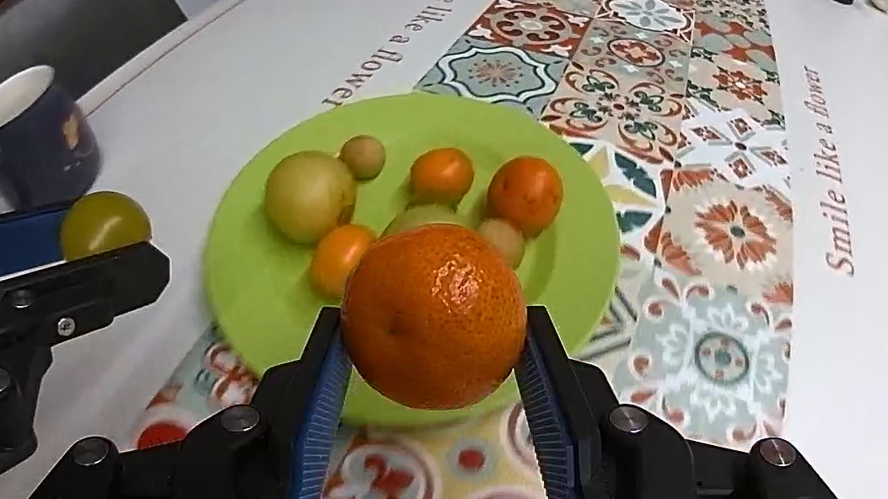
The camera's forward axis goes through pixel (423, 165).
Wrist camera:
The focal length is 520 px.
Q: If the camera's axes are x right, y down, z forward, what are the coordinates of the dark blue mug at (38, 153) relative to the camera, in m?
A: (-0.263, -0.018, 0.273)
